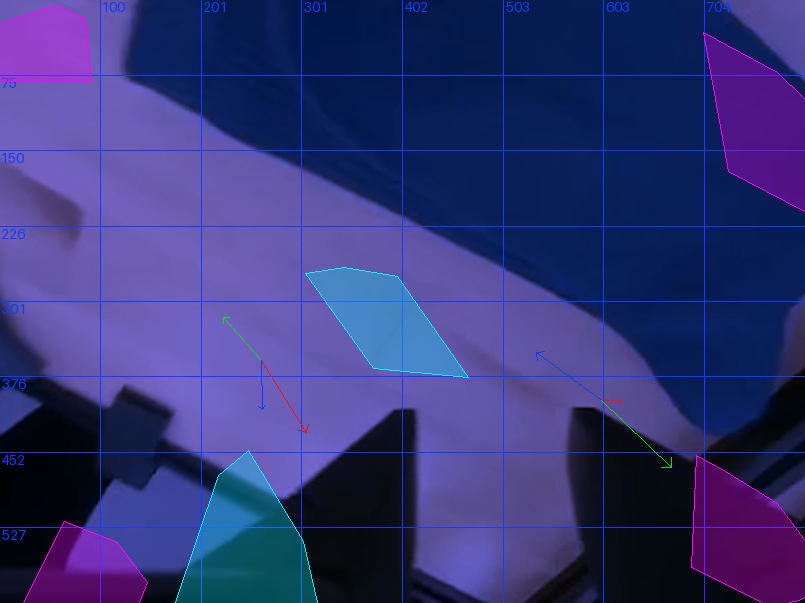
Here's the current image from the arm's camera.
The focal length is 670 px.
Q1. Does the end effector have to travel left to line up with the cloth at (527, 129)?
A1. no

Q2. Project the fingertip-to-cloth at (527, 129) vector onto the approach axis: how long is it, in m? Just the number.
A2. 0.114

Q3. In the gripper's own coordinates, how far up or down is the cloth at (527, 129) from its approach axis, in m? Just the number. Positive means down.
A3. -0.038

